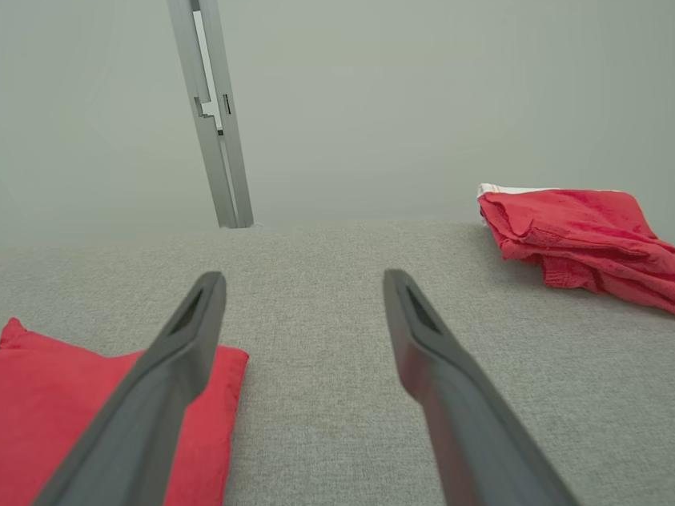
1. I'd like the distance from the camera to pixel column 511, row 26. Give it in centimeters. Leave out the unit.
67.6
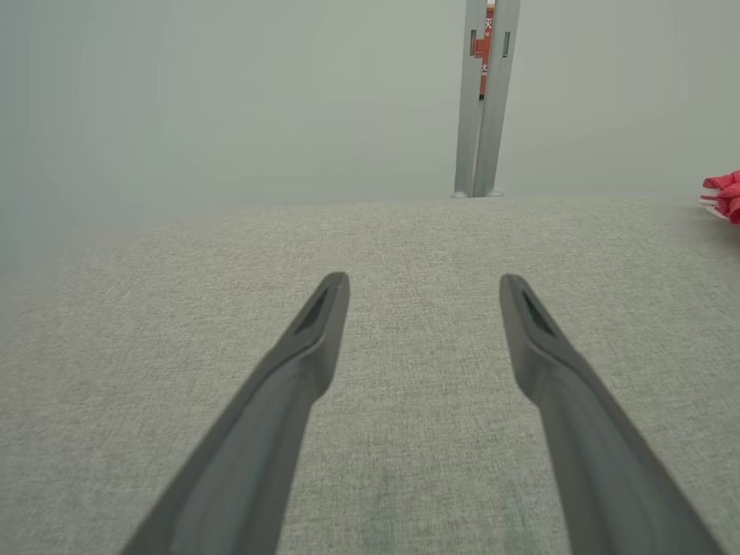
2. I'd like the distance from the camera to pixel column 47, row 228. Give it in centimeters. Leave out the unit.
72.8
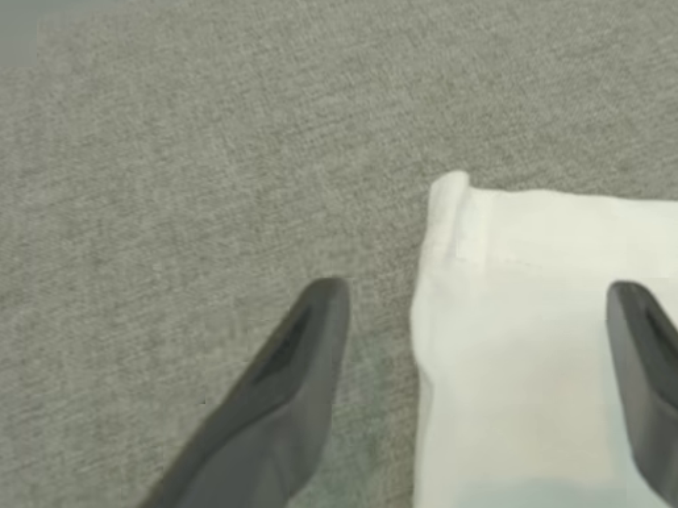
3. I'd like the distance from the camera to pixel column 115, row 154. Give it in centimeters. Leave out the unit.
15.7
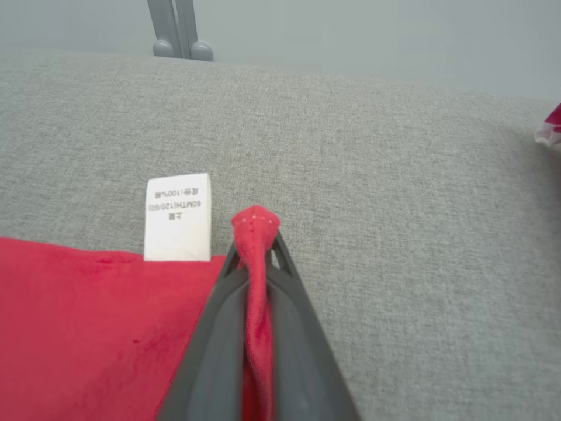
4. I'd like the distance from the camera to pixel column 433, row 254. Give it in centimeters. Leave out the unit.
14.3
